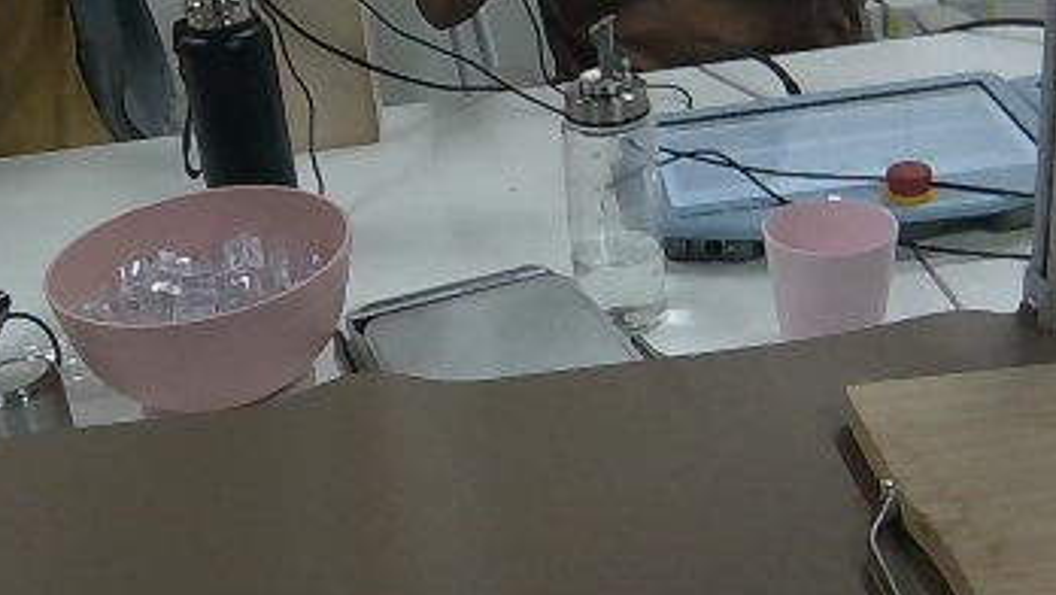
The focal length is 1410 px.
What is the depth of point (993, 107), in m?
1.07
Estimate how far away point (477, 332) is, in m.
0.86
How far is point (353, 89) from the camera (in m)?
1.26
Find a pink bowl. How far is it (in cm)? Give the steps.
Location: (223, 359)
Edge pixels: (65, 329), (348, 272)
Size in the image = √((348 − 65)² + (329 − 272)²) = 289 px
Actual size ≈ 17.0 cm
Distance = focal length × actual size ÷ size in the image = 1410 × 17.0 ÷ 289 = 82.9 cm
